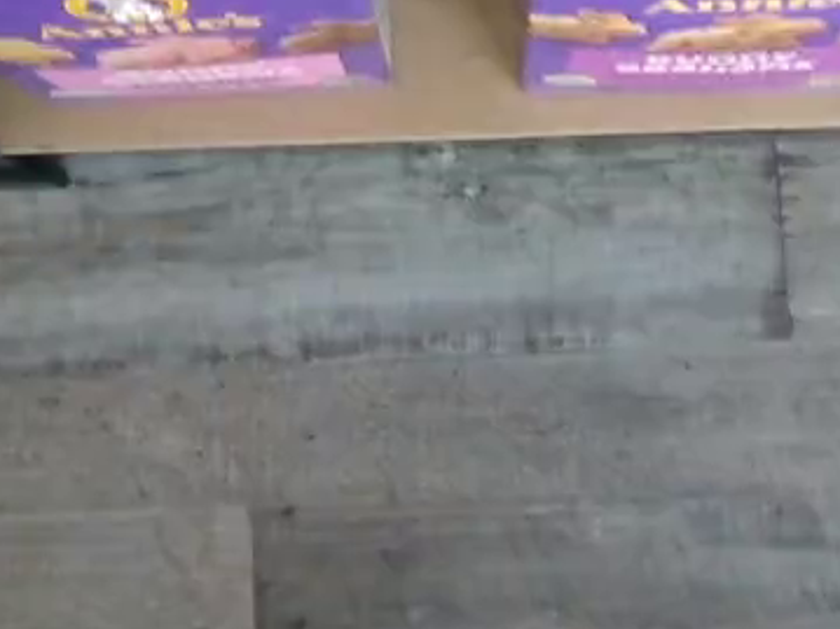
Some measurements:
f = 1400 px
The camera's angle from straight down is 3°.
